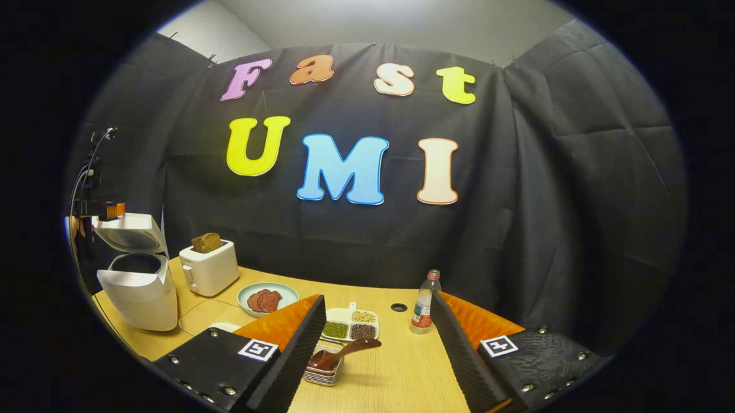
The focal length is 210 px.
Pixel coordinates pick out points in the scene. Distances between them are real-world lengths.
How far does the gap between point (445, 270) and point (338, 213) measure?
492 mm

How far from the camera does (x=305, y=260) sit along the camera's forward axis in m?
0.797

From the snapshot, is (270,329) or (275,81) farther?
(275,81)

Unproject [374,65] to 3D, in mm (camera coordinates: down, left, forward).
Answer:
(-749, -26, 765)

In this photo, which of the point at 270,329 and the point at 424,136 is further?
the point at 424,136

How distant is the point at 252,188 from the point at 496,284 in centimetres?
107.3

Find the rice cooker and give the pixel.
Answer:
[142, 296]

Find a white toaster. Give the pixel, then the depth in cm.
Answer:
(210, 268), 48.7 cm

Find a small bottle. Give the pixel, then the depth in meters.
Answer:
(422, 309), 0.429 meters

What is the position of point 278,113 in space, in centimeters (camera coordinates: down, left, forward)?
(-46.3, 39.4, 77.7)

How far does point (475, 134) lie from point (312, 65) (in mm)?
852

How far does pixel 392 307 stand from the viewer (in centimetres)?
58.0

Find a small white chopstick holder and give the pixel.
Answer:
(323, 375)

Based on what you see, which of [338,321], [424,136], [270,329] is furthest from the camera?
[424,136]

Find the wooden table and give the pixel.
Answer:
(387, 387)

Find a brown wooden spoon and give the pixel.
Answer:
(341, 354)

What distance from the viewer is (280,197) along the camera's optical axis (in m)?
0.791

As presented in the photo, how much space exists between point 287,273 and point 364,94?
36.24 inches

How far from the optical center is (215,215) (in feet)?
2.613

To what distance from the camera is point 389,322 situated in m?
0.500

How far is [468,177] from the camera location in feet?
2.433

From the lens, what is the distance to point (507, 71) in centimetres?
68.1

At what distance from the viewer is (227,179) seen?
0.786 meters
